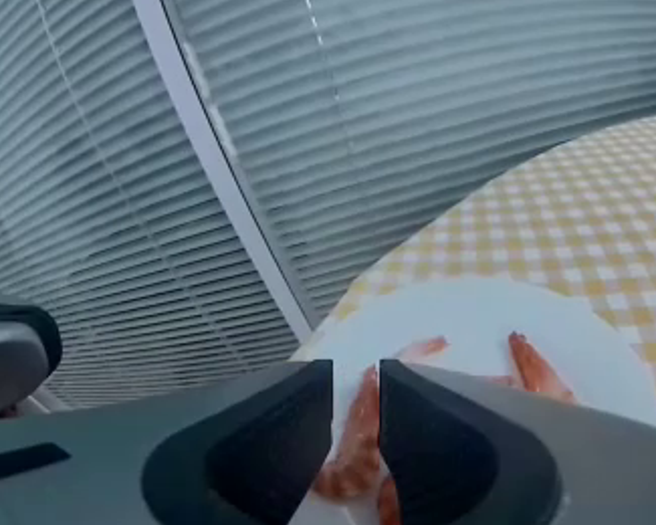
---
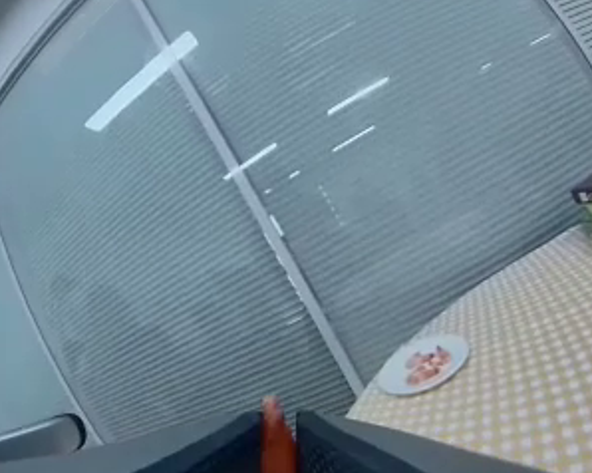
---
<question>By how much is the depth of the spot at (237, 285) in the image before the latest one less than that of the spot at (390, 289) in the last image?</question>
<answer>0.255 meters</answer>
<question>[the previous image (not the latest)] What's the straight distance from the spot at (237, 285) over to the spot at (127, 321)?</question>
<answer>0.278 meters</answer>
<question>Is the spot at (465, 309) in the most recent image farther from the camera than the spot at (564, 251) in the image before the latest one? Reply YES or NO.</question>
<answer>YES</answer>
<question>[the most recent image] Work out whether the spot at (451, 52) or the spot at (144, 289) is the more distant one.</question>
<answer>The spot at (144, 289)</answer>
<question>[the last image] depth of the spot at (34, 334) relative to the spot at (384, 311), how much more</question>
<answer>0.202 meters</answer>
